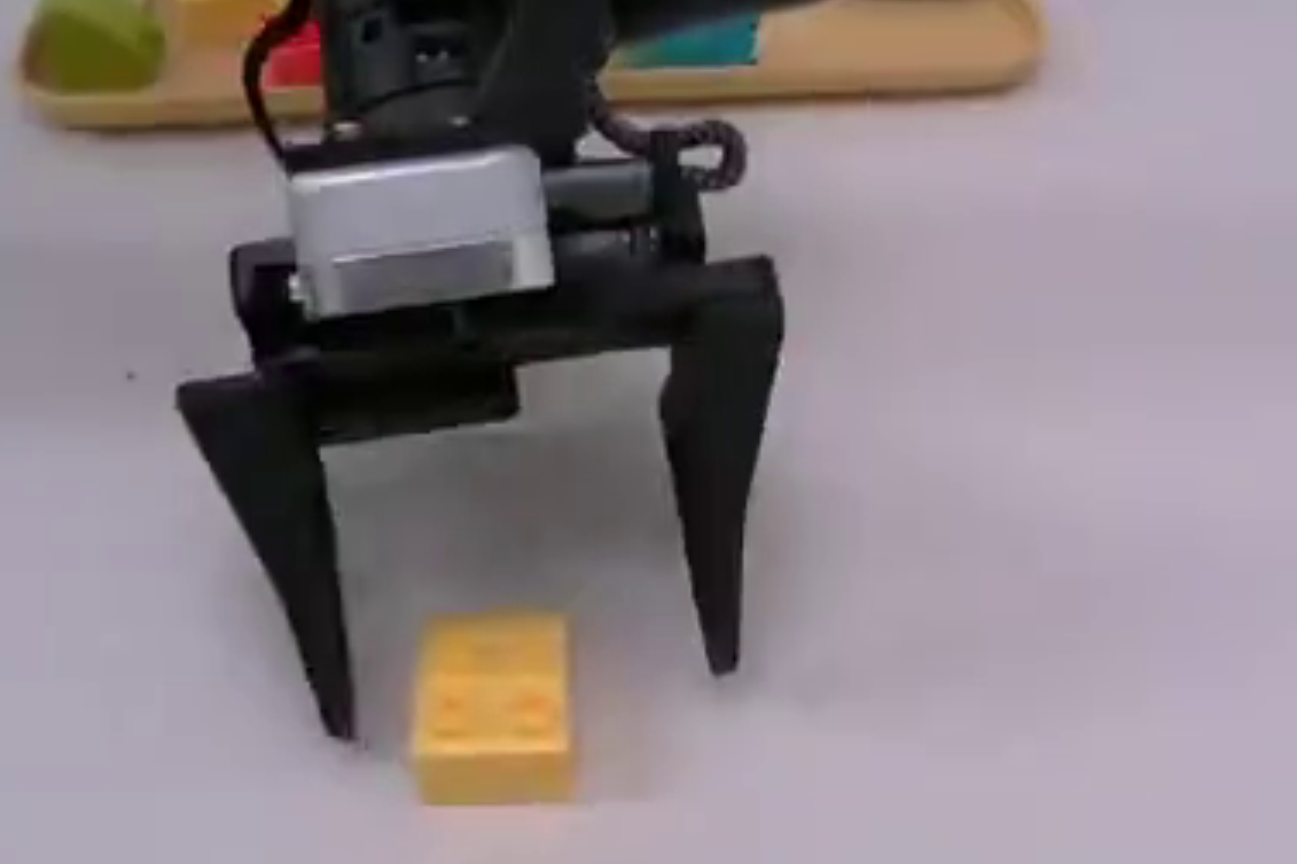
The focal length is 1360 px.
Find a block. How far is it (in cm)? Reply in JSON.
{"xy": [493, 700], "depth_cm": 28.1}
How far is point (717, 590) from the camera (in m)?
0.291
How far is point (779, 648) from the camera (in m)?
0.315
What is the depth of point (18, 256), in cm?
42.1
